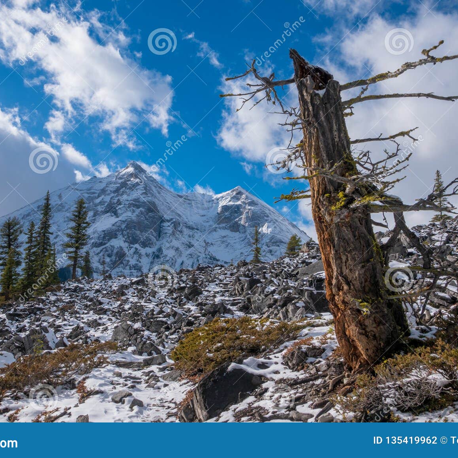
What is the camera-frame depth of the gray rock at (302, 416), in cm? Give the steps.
Edge pixels: (289, 412), (313, 417)
Physical size across the view ≈ 38.5 cm
Size in the image = √((313 - 289)² + (417 - 412)²) = 25 px
Focal length ≈ 300 px
Distance = focal length · physical size / size in the image = 300 · 38.5 / 25 = 462.0 cm
